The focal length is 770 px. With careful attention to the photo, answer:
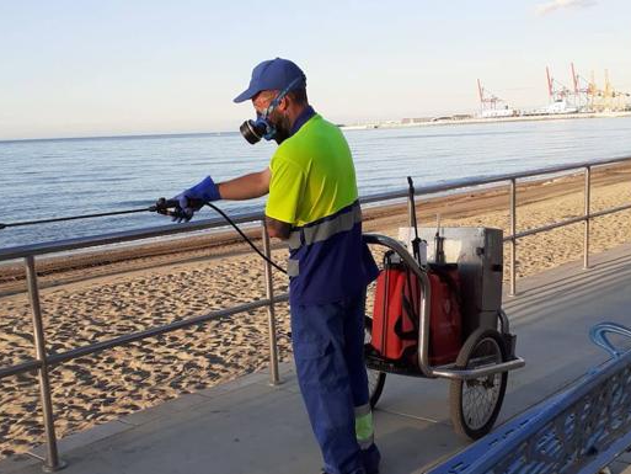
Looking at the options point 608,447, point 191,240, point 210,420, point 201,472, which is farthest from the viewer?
point 191,240

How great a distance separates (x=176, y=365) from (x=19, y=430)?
156 cm

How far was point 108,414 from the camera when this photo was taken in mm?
5282

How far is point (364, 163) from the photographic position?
160ft

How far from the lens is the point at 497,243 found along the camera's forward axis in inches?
154

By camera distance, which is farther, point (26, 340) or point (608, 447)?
point (26, 340)

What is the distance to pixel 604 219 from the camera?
15.4 meters

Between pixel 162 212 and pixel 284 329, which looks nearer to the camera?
pixel 162 212

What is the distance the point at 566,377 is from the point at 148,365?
3.45m

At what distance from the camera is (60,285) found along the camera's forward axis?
1198 centimetres

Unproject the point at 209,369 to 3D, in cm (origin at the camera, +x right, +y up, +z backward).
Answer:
(-85, -107, -619)

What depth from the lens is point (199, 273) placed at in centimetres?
1188

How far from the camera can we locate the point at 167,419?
4143 mm

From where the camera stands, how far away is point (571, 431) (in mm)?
2149

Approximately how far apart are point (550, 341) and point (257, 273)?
660cm

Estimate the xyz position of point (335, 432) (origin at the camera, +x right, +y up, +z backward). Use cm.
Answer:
(8, -77, -305)

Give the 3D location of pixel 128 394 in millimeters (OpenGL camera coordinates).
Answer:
(-1392, -1172, -5716)

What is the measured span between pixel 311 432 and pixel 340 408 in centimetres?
91

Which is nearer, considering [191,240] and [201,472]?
[201,472]

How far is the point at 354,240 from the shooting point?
3.03m

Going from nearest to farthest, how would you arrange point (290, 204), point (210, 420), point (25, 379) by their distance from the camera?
point (290, 204) < point (210, 420) < point (25, 379)

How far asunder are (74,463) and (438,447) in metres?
1.72

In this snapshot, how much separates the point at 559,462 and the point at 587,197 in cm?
579
